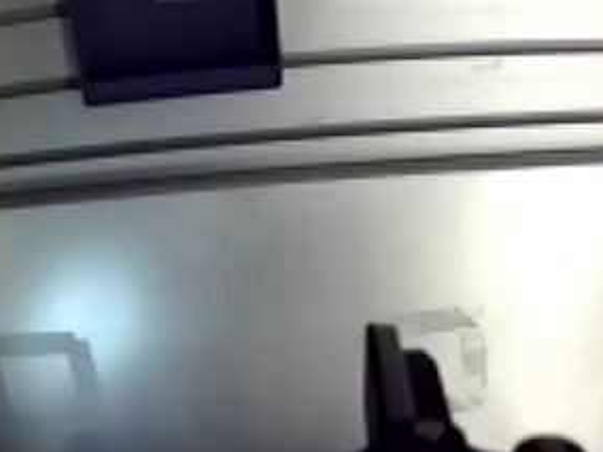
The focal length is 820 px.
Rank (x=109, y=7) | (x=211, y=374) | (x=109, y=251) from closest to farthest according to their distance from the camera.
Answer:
(x=109, y=7) < (x=109, y=251) < (x=211, y=374)

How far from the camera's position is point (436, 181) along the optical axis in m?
0.542

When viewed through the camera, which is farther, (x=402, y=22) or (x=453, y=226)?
(x=453, y=226)

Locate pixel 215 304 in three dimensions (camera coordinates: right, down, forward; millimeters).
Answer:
(-62, 56, 582)

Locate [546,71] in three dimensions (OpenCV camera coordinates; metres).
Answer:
(0.163, -0.104, 0.519)

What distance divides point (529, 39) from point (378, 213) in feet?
0.510

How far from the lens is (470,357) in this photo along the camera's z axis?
0.596m

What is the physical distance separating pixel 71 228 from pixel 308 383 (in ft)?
0.695

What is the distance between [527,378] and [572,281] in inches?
3.54

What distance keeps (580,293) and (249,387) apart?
260mm

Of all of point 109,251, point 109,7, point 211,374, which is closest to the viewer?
point 109,7

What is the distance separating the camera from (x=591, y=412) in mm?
630

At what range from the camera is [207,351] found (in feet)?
1.962

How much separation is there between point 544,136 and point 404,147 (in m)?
0.098

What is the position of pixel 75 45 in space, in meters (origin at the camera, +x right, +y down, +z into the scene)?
(-0.139, -0.111, 0.480)

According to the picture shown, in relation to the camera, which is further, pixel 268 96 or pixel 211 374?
pixel 211 374

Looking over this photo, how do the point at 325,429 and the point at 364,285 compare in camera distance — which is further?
the point at 325,429

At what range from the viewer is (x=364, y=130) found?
1.777 feet

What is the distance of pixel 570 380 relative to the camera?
2.015 feet

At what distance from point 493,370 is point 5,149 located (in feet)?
1.292

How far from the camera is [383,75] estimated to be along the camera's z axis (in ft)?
1.709

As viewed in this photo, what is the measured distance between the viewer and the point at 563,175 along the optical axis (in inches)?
21.24

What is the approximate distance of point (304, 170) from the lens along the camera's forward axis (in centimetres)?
54.8
